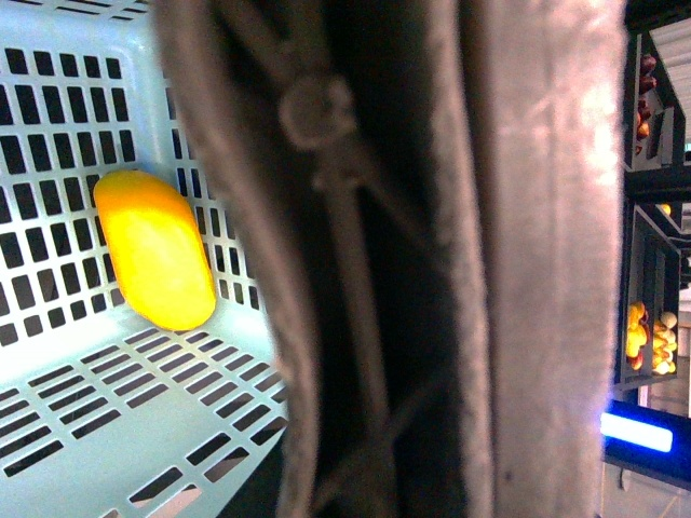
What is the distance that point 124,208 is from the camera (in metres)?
0.26

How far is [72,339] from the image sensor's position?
28.6 cm

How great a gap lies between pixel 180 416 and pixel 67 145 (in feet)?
0.57

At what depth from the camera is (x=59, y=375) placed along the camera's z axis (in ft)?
0.88

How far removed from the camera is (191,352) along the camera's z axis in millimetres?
287

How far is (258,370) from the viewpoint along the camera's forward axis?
0.27 m

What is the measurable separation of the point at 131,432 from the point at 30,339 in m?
0.10

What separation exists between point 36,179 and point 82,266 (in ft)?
0.20

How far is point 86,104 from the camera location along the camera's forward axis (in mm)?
259

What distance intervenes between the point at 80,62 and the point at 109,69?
0.02m

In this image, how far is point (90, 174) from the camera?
0.27 m

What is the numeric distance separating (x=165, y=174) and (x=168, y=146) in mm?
20

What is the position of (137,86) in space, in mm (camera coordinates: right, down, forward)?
(-136, -117, 281)

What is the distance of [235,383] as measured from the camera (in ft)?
0.85

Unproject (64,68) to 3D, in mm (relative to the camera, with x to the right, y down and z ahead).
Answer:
(-164, -115, 249)

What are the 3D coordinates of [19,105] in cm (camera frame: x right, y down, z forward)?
(-18.1, -8.9, 23.7)

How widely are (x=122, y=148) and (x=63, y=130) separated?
36mm

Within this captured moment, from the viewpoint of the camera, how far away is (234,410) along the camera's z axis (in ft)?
0.78
